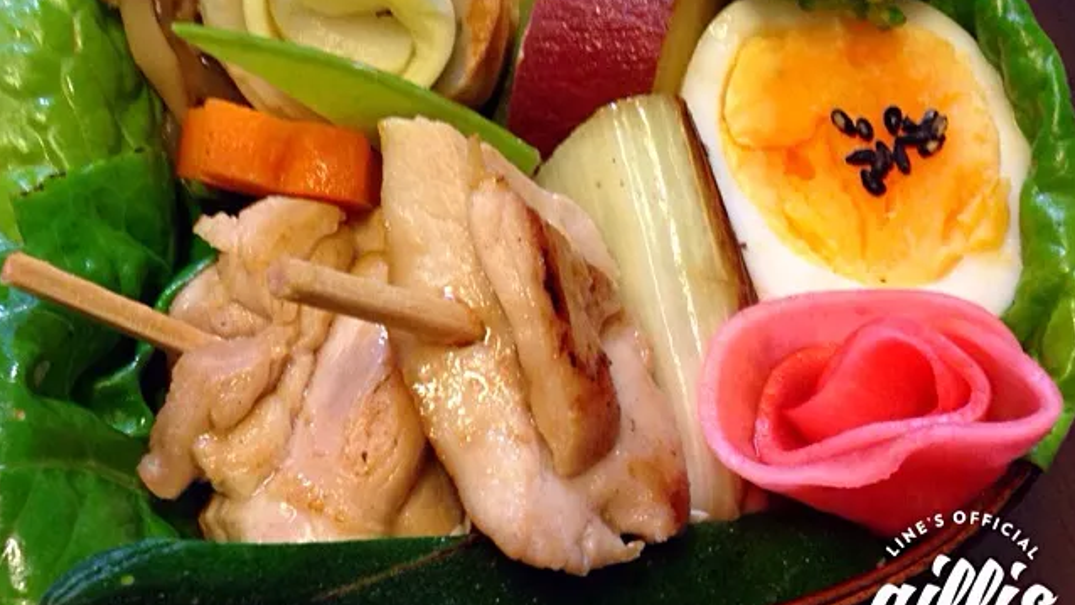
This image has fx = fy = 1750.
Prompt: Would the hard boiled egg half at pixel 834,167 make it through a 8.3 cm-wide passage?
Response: Yes

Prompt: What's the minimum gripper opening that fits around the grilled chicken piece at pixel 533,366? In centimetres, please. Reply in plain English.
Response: I'd put it at 2.5 cm.

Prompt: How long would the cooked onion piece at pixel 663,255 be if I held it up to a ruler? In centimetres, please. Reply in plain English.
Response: I'd say 5.2 cm.

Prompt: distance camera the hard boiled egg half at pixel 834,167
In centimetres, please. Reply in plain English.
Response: The depth is 21.8 cm.

